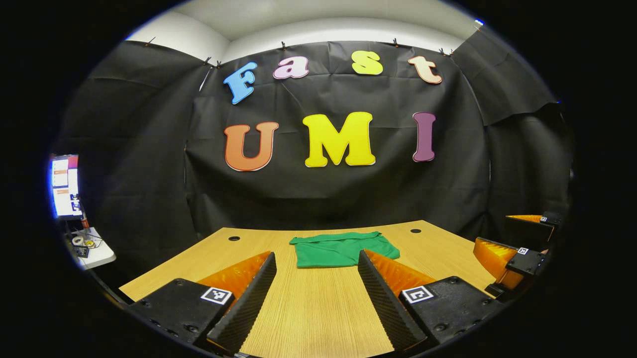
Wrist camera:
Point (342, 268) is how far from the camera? 15.7 inches
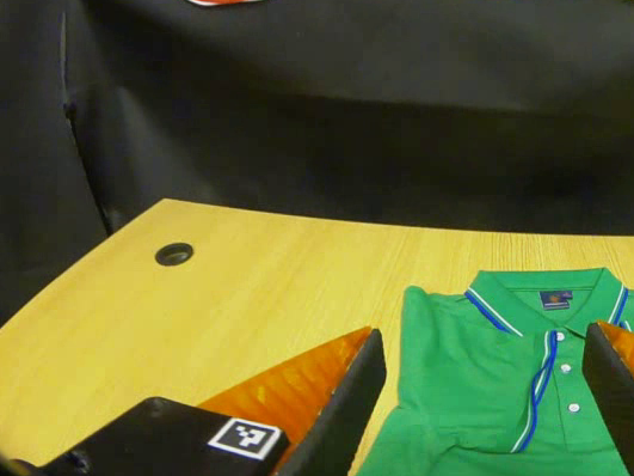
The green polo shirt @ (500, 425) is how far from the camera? 9.3 inches
